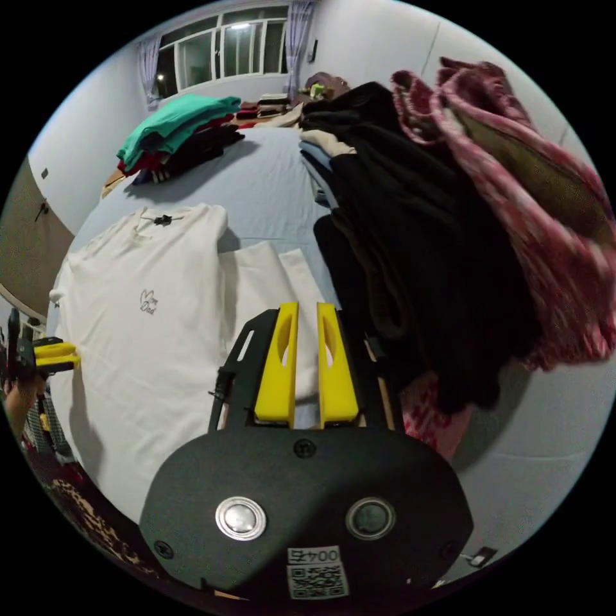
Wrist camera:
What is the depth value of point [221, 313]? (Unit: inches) Somewhere near 9.4 inches.
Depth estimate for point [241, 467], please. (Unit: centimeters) 3.9 centimeters or so.
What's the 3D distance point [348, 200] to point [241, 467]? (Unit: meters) Best guess: 0.261 meters.
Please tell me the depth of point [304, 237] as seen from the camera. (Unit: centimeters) 30.4 centimeters from the camera.
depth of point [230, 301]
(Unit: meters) It's about 0.246 meters away.
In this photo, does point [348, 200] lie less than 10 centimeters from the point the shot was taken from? No.
